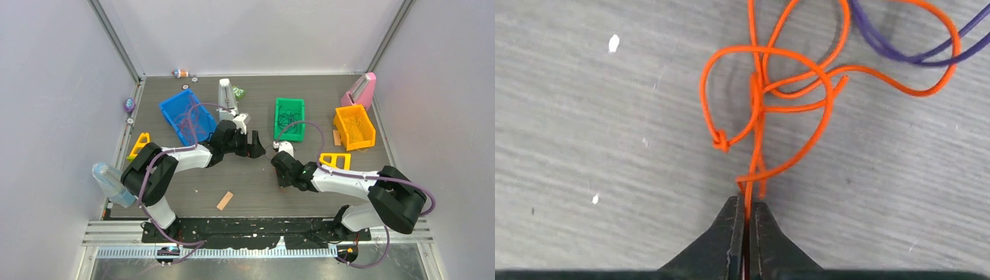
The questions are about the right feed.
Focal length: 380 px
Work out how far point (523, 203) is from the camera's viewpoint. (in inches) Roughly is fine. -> approximately 6 in
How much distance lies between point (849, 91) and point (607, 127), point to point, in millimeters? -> approximately 93 mm
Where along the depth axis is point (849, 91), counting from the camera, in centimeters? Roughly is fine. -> approximately 14 cm
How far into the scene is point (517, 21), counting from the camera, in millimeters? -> approximately 145 mm
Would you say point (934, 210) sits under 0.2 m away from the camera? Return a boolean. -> true
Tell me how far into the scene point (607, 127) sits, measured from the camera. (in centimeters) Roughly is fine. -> approximately 15 cm
